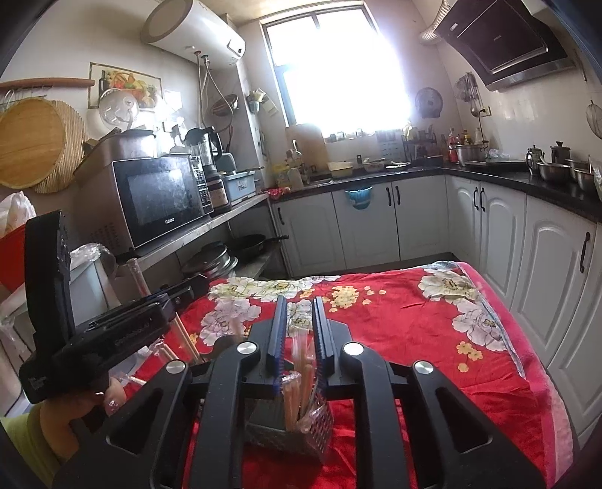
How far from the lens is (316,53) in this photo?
1674 millimetres

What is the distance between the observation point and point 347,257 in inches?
65.02

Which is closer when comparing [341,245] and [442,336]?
[442,336]

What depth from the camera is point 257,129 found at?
180.9 centimetres

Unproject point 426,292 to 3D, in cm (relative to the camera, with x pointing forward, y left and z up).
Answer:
(43.5, -27.5, -9.6)

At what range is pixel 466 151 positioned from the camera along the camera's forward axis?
1.134 metres

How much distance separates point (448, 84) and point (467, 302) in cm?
220.3

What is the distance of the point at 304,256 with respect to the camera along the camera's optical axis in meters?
1.710

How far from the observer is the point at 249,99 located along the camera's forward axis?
64.98 inches

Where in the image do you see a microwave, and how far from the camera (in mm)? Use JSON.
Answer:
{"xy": [157, 196], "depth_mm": 627}

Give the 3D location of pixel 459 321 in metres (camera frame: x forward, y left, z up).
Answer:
(0.332, -0.295, -0.135)

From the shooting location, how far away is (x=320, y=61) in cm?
170.3

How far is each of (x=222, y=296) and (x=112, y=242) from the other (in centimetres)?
38.3

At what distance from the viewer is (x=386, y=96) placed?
5.481 ft

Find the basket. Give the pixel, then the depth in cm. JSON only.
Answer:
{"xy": [301, 436], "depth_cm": 15.1}

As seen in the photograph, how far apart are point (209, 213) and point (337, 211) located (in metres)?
0.871

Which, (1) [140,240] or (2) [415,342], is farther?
(1) [140,240]

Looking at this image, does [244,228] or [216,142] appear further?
[244,228]

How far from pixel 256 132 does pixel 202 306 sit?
165.6 cm
